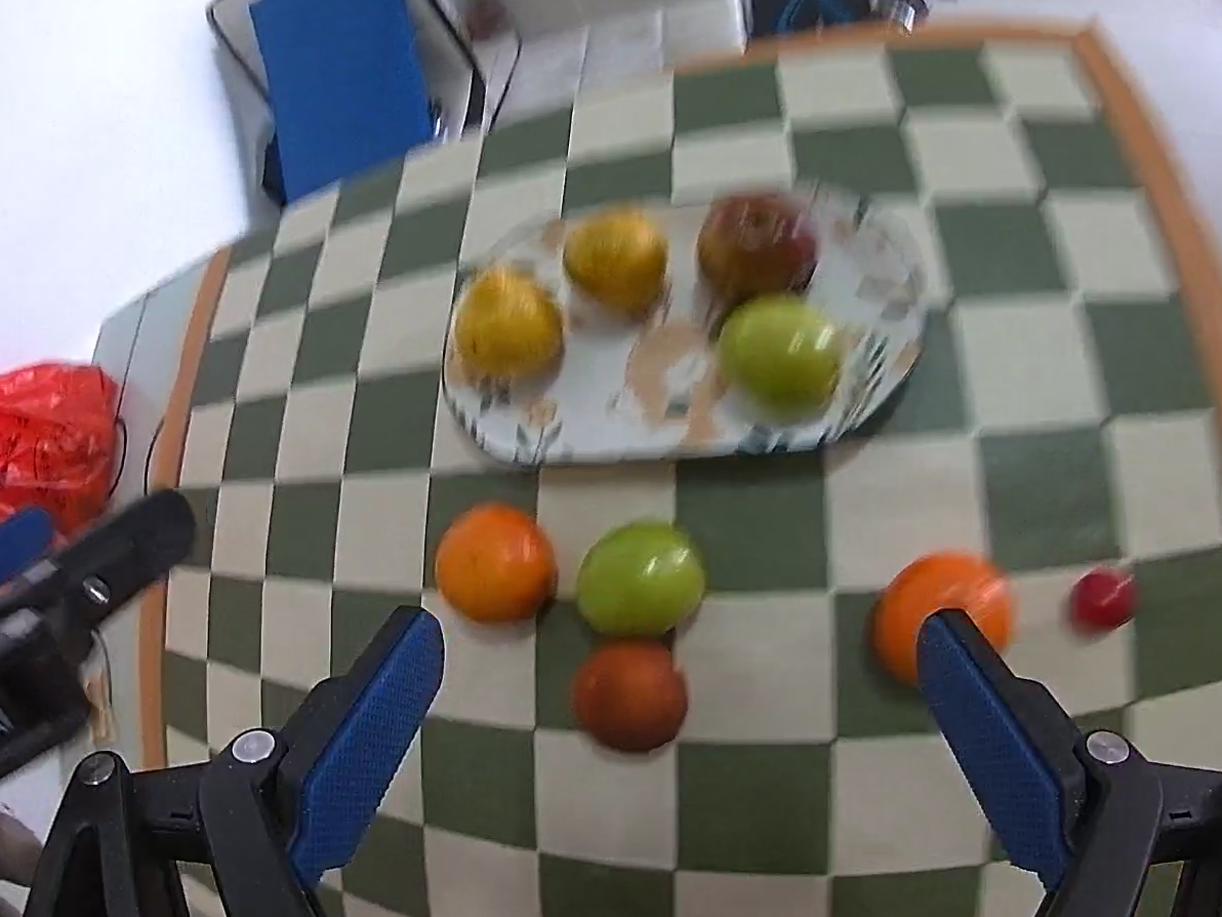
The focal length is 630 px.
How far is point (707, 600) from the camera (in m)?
0.314
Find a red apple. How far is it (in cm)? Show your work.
Position in the image: (759, 243)
Edge pixels: (697, 255), (816, 235)
Apparent size = √((816 - 697)² + (255 - 235)²) = 121 px
Real size ≈ 6.1 cm
Depth = focal length · real size / apparent size = 630 · 6.1 / 121 = 31.8 cm
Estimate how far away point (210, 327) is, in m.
0.502
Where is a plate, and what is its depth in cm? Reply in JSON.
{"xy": [633, 387], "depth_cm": 35.0}
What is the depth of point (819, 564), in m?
0.305
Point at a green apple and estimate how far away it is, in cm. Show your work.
Position in the image: (639, 582)
Edge pixels: (576, 578), (704, 578)
Apparent size = 704 - 576 = 128 px
Real size ≈ 5.9 cm
Depth = focal length · real size / apparent size = 630 · 5.9 / 128 = 29.0 cm
